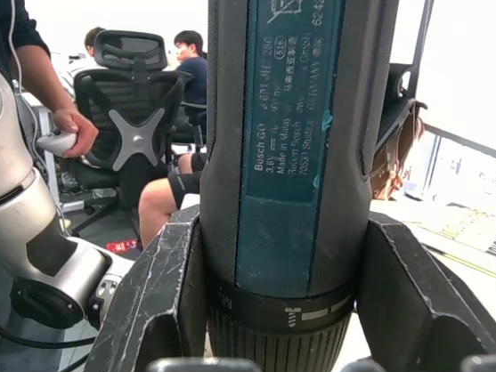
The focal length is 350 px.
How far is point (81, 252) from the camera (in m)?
0.324
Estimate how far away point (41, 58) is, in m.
0.747
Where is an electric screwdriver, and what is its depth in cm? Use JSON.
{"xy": [301, 33], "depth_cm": 5.9}
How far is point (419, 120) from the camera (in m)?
1.294
